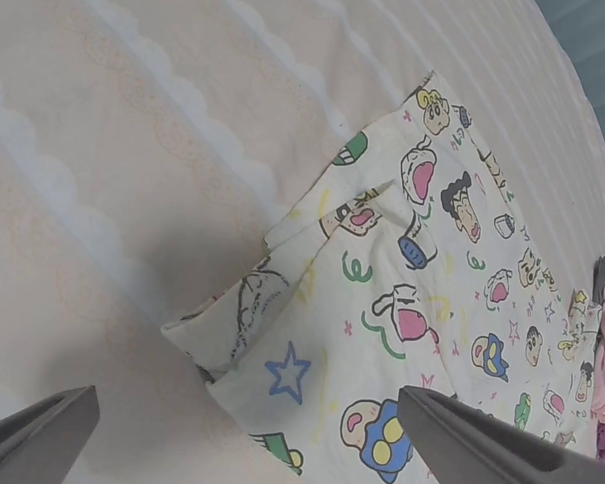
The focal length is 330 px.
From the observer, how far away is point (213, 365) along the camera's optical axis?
113mm

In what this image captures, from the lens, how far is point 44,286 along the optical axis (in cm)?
10.3

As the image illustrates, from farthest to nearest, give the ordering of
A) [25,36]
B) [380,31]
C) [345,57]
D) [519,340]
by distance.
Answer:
1. [519,340]
2. [380,31]
3. [345,57]
4. [25,36]

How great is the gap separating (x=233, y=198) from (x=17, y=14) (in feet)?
0.487

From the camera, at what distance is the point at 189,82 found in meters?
0.150

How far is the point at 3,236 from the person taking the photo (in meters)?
0.095

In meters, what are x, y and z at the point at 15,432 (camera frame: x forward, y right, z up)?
(0.048, -0.060, -0.042)

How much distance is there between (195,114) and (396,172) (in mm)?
136

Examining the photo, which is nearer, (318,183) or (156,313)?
(156,313)

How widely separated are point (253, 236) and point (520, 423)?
1.126 ft

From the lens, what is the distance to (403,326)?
186 millimetres

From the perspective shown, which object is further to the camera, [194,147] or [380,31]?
[380,31]

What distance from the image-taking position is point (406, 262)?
187 millimetres

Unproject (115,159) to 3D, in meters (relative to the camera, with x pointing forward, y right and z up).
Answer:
(0.125, -0.080, 0.036)

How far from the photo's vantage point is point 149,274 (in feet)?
0.417

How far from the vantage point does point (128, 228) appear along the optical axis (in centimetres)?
12.5

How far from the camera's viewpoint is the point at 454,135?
0.276 meters

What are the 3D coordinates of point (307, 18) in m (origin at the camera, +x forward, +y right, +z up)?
(0.205, 0.009, 0.157)

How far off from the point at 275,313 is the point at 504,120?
0.386 meters

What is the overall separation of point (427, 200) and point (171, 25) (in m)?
0.202

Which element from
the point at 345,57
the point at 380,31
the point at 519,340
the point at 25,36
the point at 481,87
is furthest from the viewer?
the point at 481,87

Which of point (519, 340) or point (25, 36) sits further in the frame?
point (519, 340)

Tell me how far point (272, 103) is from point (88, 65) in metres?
0.099
